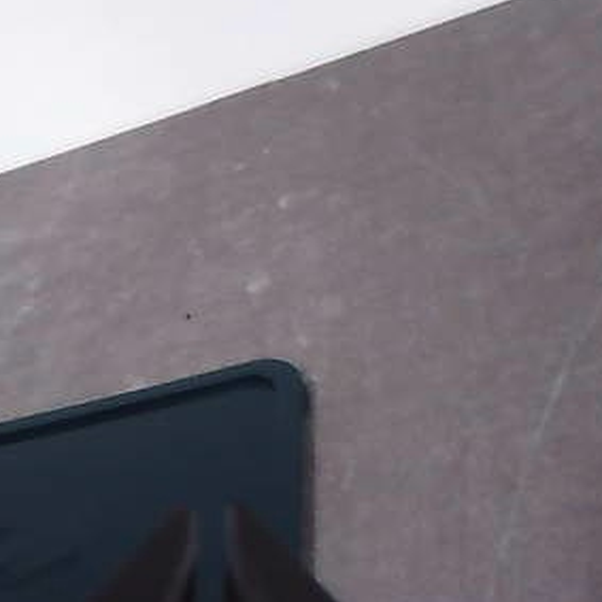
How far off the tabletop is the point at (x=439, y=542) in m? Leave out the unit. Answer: 0.000
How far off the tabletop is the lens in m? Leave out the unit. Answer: 0.266
